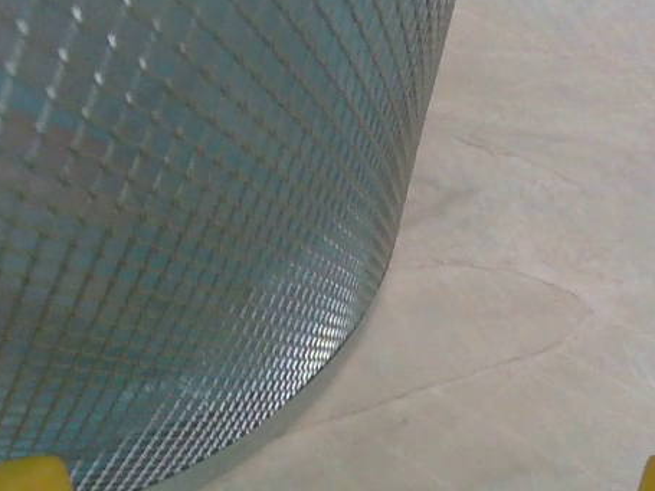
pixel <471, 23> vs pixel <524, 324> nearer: Pixel <524, 324>
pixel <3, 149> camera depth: 7.4 centimetres
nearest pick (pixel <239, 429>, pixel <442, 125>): Pixel <239, 429>
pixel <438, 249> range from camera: 19.4 centimetres
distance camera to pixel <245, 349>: 13.0 centimetres
